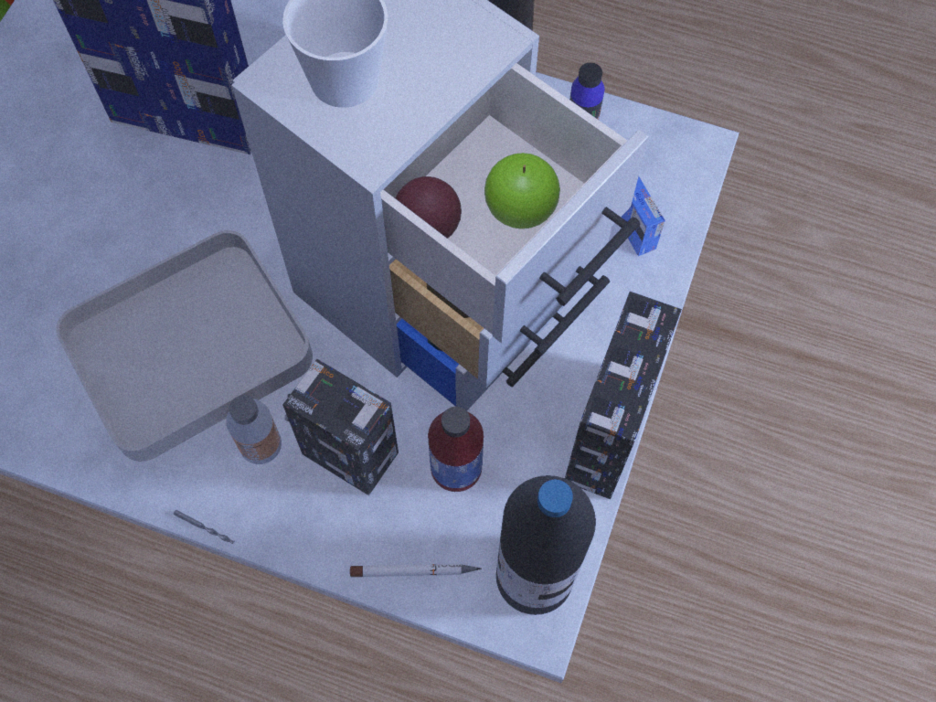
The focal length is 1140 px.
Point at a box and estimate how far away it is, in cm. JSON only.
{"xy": [621, 394], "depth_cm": 115.8}
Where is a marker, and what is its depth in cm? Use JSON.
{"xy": [410, 569], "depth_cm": 127.5}
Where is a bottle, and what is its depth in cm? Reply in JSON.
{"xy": [543, 543], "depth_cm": 103.7}
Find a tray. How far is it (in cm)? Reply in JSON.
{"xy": [183, 344], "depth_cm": 139.6}
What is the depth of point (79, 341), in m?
1.397
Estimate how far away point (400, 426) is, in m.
1.357
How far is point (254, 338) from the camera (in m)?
1.399
